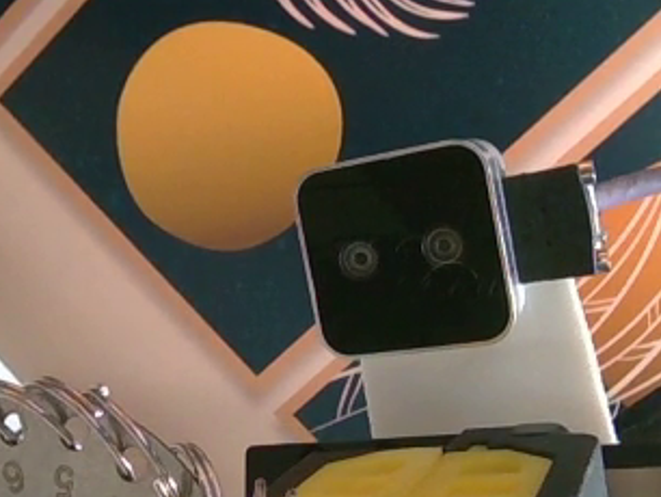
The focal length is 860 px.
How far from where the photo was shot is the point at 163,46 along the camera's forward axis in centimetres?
65.8

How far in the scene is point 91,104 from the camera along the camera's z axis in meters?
0.67

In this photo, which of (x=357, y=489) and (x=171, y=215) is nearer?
(x=357, y=489)

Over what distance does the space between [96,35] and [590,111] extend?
379 millimetres

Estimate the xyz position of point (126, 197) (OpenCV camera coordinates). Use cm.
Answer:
(-16.5, -4.1, 67.8)

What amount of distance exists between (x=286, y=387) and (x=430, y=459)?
1.792 ft

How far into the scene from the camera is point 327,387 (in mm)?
686

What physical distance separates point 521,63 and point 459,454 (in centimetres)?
53.0

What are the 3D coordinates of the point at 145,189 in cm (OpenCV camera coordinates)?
(-14.9, -4.8, 67.6)

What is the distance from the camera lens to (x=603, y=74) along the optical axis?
0.64 meters

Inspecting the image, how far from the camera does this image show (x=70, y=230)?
68.1cm

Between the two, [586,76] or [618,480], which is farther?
[586,76]

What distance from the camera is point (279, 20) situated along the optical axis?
648 millimetres

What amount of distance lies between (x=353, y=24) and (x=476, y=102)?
10.8 centimetres

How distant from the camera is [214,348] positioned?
687 millimetres

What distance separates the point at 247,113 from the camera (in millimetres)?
660

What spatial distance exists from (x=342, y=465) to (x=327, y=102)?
524 millimetres

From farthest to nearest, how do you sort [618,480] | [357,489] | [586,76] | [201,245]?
[201,245], [586,76], [618,480], [357,489]

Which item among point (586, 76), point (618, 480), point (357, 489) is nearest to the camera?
point (357, 489)

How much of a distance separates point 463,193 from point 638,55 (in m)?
0.51

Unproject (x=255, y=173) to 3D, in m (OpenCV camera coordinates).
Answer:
(-0.059, -0.058, 0.667)

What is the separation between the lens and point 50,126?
2.213 feet

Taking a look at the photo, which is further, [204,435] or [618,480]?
[204,435]
